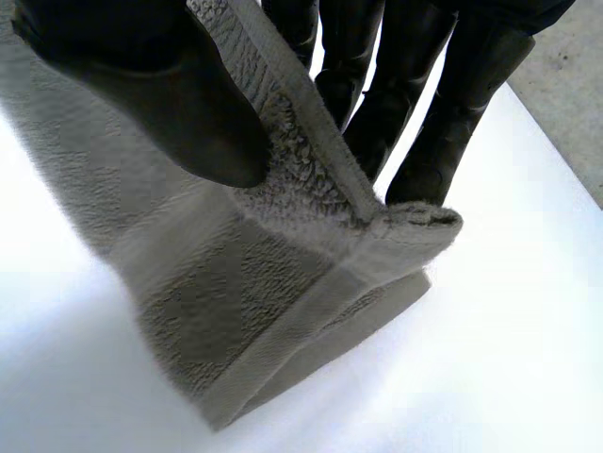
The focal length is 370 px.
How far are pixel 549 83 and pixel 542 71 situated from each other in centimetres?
2.2

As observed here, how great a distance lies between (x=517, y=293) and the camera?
357mm

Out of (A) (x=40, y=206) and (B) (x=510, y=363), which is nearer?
(A) (x=40, y=206)

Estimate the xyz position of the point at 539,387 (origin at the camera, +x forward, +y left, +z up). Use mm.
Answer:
(317, -208, -141)

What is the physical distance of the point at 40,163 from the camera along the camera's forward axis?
201 millimetres

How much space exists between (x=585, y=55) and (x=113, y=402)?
685mm

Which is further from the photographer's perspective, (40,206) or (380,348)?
(380,348)

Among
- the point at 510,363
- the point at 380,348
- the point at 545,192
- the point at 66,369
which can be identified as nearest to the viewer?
the point at 66,369

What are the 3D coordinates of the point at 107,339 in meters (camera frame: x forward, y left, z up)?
(0.184, 0.095, -0.058)

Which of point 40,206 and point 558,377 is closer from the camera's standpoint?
point 40,206

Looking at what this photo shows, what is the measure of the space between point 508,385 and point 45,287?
334mm

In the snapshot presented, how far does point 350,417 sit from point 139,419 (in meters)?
0.120

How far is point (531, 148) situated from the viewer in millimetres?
530

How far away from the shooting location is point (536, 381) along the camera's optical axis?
31.9 centimetres

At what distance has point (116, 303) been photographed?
0.191 m

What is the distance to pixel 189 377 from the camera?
190 millimetres

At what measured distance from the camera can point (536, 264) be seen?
39.6 centimetres

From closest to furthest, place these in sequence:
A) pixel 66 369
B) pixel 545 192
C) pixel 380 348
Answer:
pixel 66 369
pixel 380 348
pixel 545 192

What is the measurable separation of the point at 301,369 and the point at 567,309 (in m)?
0.331

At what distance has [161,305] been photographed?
196 mm

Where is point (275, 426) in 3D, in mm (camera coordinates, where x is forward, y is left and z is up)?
(203, 12, -111)

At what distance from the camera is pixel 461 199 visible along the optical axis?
37.7 cm

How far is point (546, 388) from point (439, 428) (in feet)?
0.459
